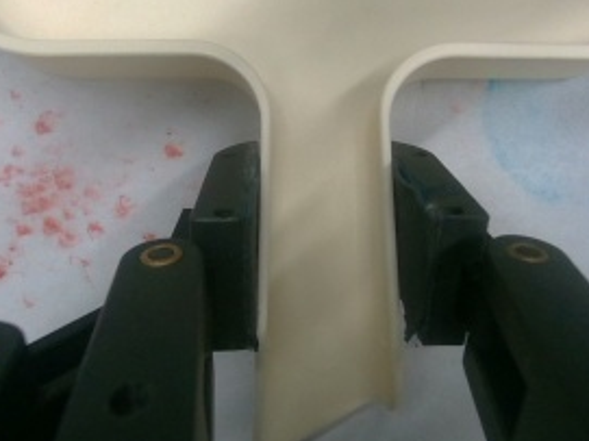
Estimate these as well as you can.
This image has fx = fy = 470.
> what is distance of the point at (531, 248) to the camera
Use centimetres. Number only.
7.4
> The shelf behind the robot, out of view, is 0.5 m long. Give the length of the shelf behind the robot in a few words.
0.5 m
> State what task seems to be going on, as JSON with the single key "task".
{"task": "gripping a cream plastic object by its narrow part"}
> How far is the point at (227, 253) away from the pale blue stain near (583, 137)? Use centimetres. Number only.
9.3
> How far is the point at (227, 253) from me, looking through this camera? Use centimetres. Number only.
7.5
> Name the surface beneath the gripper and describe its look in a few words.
A whitish surface with coloured marks
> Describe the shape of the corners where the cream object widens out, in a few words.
Smoothly rounded curves
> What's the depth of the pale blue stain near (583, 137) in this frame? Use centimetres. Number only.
11.3
